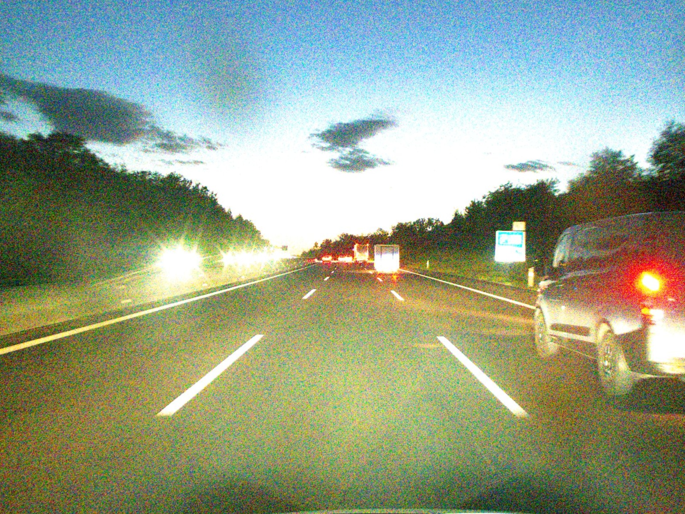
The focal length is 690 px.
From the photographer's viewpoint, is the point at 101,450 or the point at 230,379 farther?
the point at 230,379

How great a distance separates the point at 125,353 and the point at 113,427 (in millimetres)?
4752

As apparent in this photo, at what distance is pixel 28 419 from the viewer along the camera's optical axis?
21.5 feet

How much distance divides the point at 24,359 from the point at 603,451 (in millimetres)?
8162

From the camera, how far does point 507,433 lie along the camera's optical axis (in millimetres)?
5953

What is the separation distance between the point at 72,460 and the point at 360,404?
9.53 ft

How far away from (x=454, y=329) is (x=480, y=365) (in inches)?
181

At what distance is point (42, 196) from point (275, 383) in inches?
2546

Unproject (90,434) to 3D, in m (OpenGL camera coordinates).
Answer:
(-2.14, -1.43, -6.00)

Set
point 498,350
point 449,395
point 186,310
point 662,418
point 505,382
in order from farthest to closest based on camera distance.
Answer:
point 186,310 → point 498,350 → point 505,382 → point 449,395 → point 662,418

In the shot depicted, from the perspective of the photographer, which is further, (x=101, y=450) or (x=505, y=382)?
(x=505, y=382)

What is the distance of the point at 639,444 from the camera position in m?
5.64

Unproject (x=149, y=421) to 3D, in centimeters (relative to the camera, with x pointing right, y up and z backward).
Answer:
(-176, -143, -640)

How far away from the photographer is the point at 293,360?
10197 millimetres

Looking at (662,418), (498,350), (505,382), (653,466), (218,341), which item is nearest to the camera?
(653,466)

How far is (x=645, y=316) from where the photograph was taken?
6.80 m

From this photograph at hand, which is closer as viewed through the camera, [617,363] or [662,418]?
[662,418]

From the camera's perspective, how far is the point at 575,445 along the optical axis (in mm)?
5640

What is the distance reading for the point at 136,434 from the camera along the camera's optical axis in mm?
6023

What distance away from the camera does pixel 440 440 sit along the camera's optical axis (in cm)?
578

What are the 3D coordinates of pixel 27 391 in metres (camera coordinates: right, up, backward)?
(-3.48, -1.42, -7.83)

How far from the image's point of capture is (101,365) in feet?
31.8

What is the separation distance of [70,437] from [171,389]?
2.11 m
